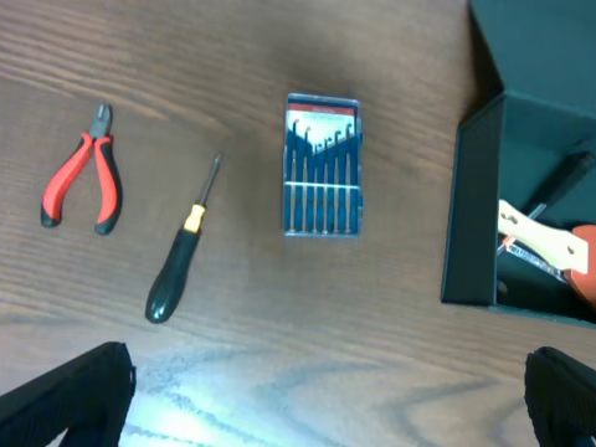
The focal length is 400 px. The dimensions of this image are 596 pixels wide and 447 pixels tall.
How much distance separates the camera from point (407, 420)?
348mm

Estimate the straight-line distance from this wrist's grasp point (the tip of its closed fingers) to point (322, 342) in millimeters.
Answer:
266

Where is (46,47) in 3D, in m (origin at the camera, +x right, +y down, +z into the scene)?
(-0.217, -0.152, 0.366)

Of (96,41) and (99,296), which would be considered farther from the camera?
(96,41)

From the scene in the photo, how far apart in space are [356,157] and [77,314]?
26.9 cm

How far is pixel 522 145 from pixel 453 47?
0.423 feet

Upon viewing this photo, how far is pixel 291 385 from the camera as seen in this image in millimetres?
341

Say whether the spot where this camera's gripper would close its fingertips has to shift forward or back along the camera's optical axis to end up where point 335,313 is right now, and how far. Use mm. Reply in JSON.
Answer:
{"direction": "forward", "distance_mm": 262}

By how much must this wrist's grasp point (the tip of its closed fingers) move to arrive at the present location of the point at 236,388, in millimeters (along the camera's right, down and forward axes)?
(-57, 101, 241)

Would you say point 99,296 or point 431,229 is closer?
point 99,296

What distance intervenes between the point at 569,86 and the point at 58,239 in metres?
0.463

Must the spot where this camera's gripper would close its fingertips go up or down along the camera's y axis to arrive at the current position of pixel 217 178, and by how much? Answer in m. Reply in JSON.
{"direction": "up", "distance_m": 0.074}

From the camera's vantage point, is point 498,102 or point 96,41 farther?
point 96,41

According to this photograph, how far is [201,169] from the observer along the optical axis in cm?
36.4

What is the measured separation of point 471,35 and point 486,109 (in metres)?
0.130

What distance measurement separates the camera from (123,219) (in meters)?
0.348

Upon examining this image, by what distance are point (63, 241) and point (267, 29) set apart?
0.265m

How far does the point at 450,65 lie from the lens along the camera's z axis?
418 mm

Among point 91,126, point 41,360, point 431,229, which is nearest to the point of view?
point 41,360

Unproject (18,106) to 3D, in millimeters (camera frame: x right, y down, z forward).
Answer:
(-232, -98, 354)

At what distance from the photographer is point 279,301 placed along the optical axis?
1.156 feet

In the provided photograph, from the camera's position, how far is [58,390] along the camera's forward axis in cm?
7.4

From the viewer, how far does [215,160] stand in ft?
1.199

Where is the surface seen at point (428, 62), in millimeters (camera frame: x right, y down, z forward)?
(139, -170, 414)

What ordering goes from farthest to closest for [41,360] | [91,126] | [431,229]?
1. [431,229]
2. [91,126]
3. [41,360]

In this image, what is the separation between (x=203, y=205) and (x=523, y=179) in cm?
32.3

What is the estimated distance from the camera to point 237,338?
34.3 centimetres
